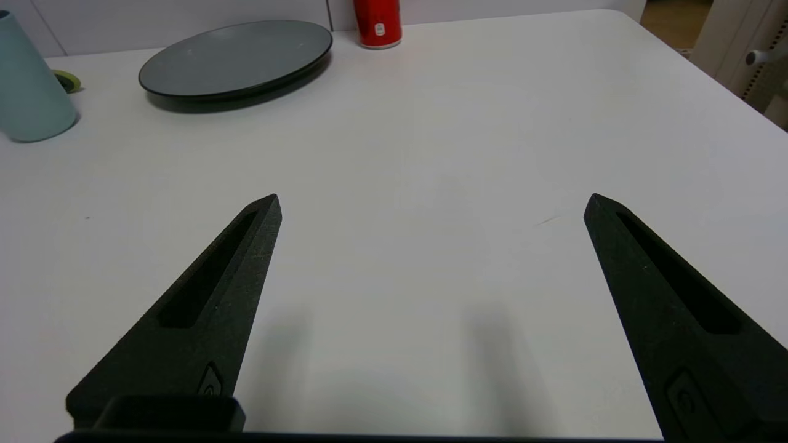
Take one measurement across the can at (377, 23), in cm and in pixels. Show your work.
Physical size ≈ 5.3 cm
Edges: (358, 25), (400, 21)
Apparent size = √((400 - 358)² + (25 - 21)²) = 42 px
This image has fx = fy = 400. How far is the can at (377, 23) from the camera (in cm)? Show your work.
Distance from the camera = focal length × physical size / apparent size = 400 × 5.3 / 42 = 50.5 cm
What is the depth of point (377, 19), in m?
0.489
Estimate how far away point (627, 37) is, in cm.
47.9
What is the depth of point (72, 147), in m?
0.387
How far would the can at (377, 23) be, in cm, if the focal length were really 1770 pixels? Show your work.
Distance from the camera = focal length × physical size / apparent size = 1770 × 5.3 / 42 = 223.4 cm
